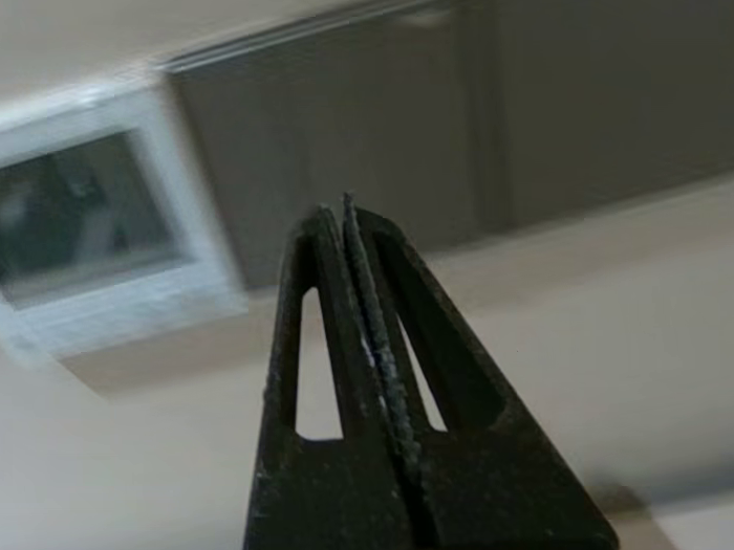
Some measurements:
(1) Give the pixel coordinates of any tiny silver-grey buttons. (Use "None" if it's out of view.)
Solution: None
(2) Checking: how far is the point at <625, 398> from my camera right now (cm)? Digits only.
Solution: 33.0
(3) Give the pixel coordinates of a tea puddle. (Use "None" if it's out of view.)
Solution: None
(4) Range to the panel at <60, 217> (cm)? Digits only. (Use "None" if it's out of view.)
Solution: 21.7
